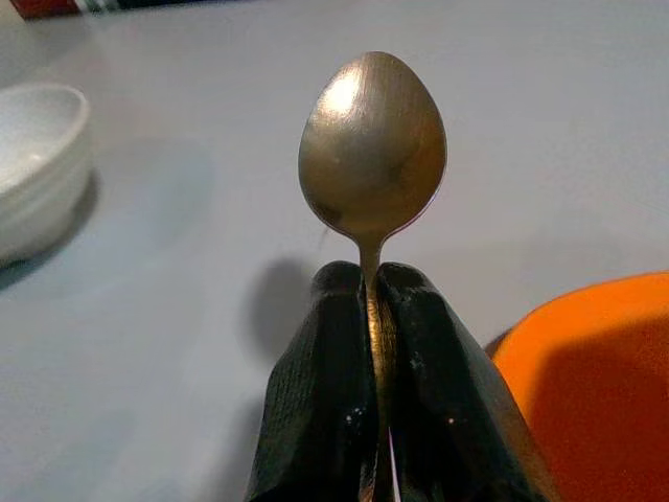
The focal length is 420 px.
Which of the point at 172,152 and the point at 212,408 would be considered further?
the point at 172,152

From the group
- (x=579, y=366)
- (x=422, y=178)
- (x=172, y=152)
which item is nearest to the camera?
(x=422, y=178)

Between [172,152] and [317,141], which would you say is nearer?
[317,141]

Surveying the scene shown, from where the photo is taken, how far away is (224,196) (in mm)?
267

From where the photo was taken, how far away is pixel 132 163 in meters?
0.313

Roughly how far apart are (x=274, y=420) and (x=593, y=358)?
0.421 ft

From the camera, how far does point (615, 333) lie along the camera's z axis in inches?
5.80

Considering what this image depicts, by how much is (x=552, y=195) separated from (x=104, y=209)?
270 mm

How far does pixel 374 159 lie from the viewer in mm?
114

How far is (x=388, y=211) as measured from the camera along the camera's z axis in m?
0.113

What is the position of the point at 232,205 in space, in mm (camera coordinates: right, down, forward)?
(-62, -26, 258)

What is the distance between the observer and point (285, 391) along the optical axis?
63 mm

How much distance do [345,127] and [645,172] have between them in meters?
0.189

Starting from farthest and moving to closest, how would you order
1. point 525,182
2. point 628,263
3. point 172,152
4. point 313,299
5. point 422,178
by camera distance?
point 172,152, point 525,182, point 628,263, point 422,178, point 313,299

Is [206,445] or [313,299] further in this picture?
[206,445]

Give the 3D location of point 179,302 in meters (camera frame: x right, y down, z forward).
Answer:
(-0.077, 0.027, 0.210)

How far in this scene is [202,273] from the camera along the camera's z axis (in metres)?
0.222

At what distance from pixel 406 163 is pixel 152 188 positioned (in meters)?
0.224

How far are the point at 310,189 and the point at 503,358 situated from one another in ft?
0.287

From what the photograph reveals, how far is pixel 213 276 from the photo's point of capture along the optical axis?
0.719 feet

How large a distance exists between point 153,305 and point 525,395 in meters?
0.171

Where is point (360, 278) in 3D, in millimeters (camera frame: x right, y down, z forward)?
(6, 7, 93)

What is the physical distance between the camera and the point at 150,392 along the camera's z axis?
0.584 ft
